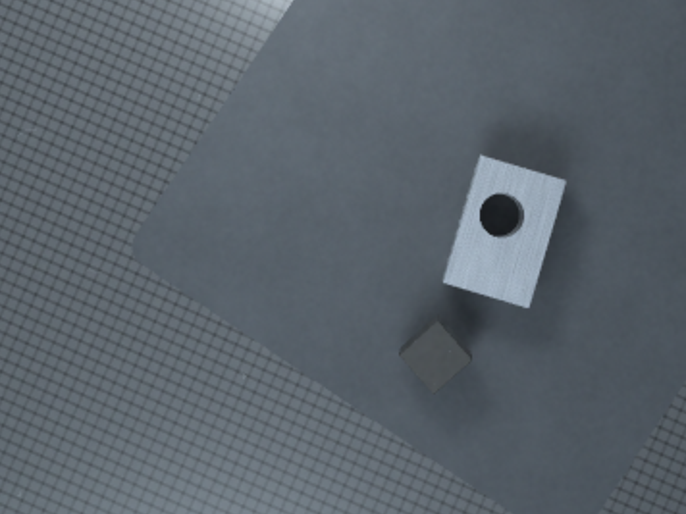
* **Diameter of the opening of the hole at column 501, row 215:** 3.4 cm
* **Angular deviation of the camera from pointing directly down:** 7°
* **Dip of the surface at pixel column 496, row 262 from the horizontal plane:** 0°
